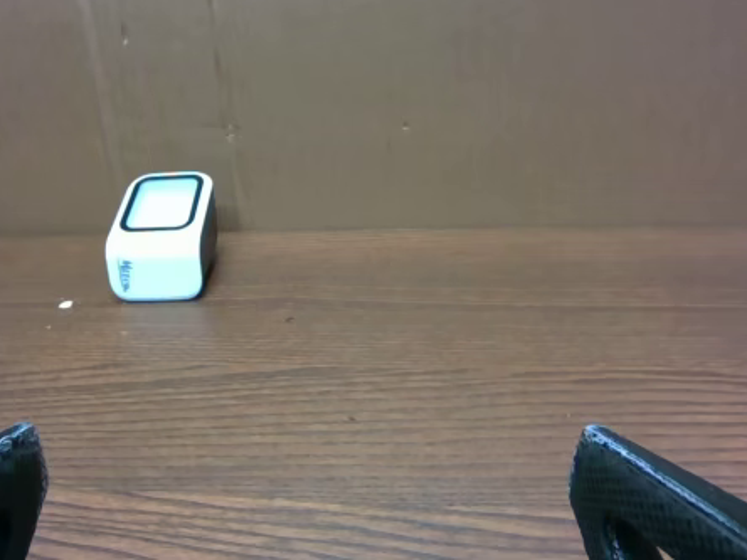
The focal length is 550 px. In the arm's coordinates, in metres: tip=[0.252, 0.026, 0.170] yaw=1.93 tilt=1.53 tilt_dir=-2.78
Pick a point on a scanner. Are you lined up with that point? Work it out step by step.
Scanner: at (162, 236)
Spot straight below the gripper: below the picture
Gap right in the picture ≈ -0.141 m
Gap up in the picture ≈ 0.384 m
Picture right, in the arm's axes = (cos(yaw), sin(yaw)) = (cos(1.93), sin(1.93)) = (-0.352, 0.936)
Picture up, in the arm's axes = (-sin(yaw), cos(yaw)) = (-0.936, -0.352)
Move = gap right · picture right + gap up · picture up = -0.141 · (-0.352, 0.936) + 0.384 · (-0.936, -0.352) = (-0.310, -0.267) m
New position = tip + move = (0.252, 0.026) + (-0.310, -0.267) = (-0.058, -0.241) m
Distance to move = √((-0.310)² + (-0.267)²) = 0.409 m
Lined up (within 0.02 m)? 0.409 ≥ 0.02, so no
